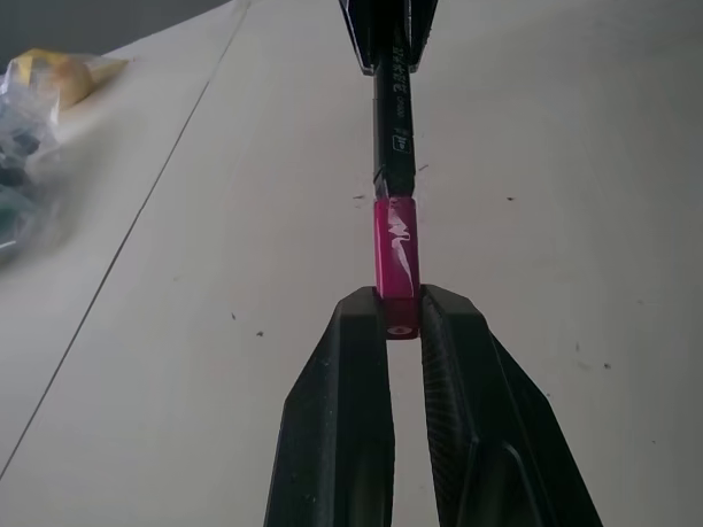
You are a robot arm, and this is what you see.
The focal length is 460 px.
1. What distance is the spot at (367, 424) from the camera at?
That's 6.1 cm.
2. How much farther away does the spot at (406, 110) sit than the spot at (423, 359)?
Roughly 2.3 cm.
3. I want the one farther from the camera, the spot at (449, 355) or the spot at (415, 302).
The spot at (415, 302) is deeper.
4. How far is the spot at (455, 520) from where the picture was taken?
6.5 cm, roughly.
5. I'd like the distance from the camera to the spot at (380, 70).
Roughly 11.7 cm.
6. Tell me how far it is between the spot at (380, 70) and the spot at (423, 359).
Roughly 7.4 cm.
